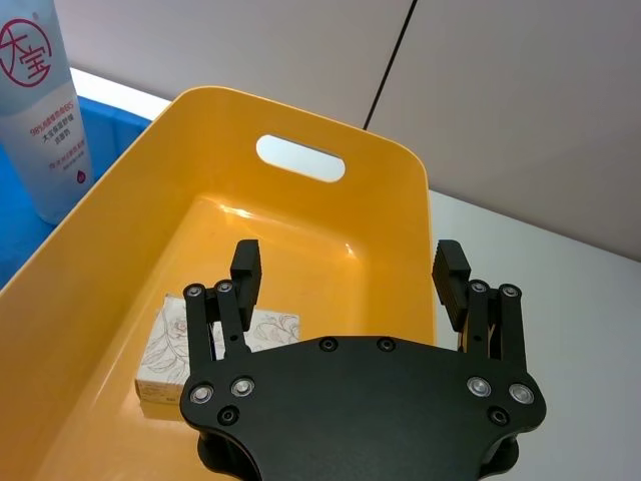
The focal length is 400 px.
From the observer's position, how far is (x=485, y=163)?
0.428m

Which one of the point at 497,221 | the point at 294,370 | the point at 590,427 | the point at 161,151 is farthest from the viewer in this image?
the point at 497,221

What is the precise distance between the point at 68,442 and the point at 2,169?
26.6 centimetres

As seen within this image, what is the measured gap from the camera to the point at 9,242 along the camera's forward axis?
32.1 centimetres

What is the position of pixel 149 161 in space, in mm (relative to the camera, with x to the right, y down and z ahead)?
(-113, -51, 256)

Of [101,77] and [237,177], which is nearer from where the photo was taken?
[237,177]

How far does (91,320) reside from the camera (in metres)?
0.236

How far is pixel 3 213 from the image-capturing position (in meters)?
0.333

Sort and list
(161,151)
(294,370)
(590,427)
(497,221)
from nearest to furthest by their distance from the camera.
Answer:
(294,370) → (161,151) → (590,427) → (497,221)

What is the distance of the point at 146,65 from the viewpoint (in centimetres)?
44.8

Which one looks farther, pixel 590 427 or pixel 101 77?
pixel 101 77

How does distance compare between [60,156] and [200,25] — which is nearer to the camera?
[60,156]

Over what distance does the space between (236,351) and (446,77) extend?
0.345 metres

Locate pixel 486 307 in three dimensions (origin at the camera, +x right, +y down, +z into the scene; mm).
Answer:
(62, 26, 149)

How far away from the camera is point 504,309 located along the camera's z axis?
146mm

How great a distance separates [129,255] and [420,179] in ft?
0.697

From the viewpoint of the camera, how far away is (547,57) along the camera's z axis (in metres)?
0.348

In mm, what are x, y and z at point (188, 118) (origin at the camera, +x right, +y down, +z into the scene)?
(-100, -91, 294)

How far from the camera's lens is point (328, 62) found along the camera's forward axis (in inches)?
15.62

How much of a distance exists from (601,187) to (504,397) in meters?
0.404

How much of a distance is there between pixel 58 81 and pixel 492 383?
0.985 ft

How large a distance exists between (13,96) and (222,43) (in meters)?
0.226

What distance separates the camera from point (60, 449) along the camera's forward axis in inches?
8.84
